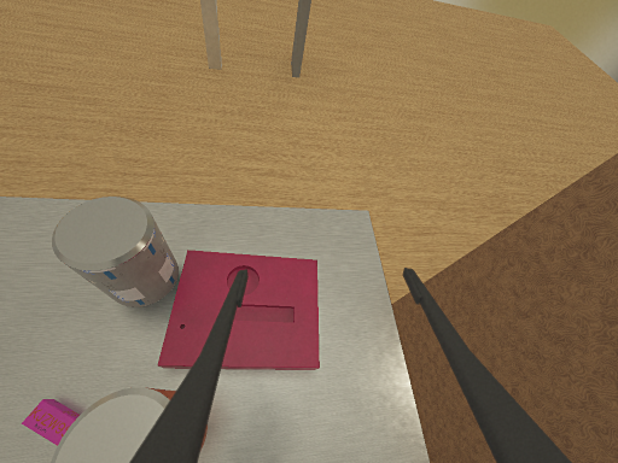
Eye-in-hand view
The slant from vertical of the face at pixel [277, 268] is 90°.
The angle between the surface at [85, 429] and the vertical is 90°.
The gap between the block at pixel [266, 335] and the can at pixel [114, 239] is 1 centimetre.
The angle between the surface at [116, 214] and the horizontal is 0°.
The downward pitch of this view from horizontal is 57°.
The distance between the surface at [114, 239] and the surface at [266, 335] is 17 centimetres.
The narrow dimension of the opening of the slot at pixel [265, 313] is 2 centimetres.
